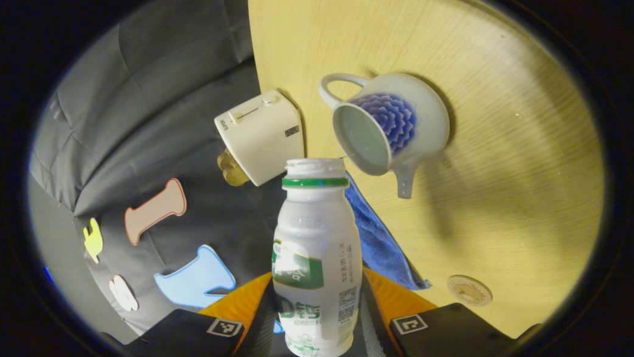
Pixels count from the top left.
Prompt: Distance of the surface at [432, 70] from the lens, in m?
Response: Looks like 0.105 m.

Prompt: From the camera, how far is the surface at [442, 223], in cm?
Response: Estimated at 19.5 cm.

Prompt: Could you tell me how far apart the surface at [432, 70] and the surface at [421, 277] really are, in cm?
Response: That's roughly 40.0 cm.

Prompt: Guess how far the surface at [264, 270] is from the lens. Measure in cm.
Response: The depth is 45.7 cm.

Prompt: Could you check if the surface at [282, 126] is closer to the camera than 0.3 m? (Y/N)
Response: N

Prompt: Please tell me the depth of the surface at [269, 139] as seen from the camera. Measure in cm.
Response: Its depth is about 37.5 cm.

